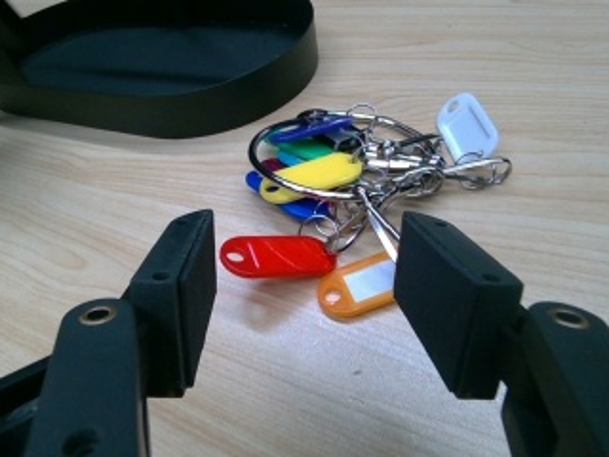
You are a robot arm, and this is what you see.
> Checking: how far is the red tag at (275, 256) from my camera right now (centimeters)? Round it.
About 16 centimeters.
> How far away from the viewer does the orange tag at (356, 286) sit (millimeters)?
Somewhere near 159 millimeters.
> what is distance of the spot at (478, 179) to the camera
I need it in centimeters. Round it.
Looks like 19 centimeters.
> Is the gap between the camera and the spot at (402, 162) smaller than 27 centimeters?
Yes.
